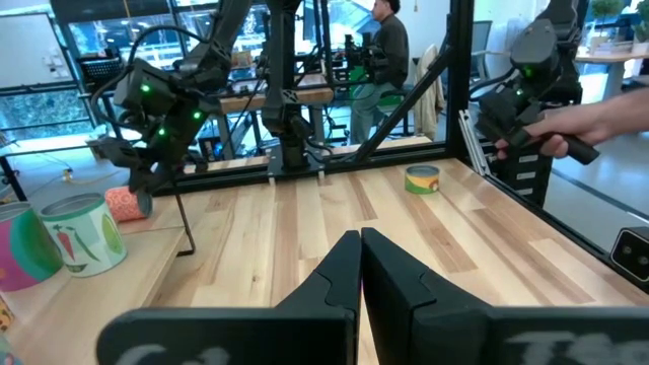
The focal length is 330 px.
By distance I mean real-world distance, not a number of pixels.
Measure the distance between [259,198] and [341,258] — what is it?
0.579m

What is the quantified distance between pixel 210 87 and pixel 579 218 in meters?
2.381

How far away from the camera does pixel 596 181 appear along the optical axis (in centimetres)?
247.8

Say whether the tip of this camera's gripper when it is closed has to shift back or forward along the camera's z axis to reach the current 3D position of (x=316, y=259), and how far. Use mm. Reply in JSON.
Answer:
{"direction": "forward", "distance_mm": 344}

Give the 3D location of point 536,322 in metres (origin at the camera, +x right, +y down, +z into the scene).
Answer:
(0.023, 0.015, 0.035)

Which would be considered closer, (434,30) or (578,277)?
(578,277)

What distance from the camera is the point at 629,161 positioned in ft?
8.997

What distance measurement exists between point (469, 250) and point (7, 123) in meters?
4.805

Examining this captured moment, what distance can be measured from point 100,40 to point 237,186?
369.8 centimetres

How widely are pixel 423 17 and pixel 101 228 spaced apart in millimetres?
4080

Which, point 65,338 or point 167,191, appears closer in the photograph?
point 65,338

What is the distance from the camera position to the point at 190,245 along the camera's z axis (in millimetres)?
501

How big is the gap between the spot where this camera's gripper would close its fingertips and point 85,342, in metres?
0.321

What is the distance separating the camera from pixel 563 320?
3.5 centimetres

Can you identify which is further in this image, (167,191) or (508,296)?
(167,191)

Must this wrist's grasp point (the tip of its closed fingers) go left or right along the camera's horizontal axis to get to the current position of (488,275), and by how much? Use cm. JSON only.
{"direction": "right", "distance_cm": 18.3}

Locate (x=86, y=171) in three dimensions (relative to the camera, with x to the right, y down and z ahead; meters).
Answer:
(-2.272, -0.135, 3.067)

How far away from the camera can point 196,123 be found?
535mm

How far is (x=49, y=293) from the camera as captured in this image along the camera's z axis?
360 millimetres

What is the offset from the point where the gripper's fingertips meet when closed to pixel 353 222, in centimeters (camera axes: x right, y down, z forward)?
(3.2, 4.0, 42.3)

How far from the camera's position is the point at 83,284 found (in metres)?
0.370

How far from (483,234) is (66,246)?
0.526 metres

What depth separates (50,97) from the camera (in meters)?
3.454

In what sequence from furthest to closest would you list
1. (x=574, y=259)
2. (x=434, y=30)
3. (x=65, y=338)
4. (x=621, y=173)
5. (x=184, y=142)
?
(x=434, y=30) > (x=621, y=173) > (x=184, y=142) > (x=574, y=259) > (x=65, y=338)

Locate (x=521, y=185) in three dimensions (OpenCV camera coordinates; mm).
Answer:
(466, -3, 784)

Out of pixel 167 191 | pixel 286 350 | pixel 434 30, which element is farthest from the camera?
pixel 434 30

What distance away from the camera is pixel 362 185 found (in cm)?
65.8
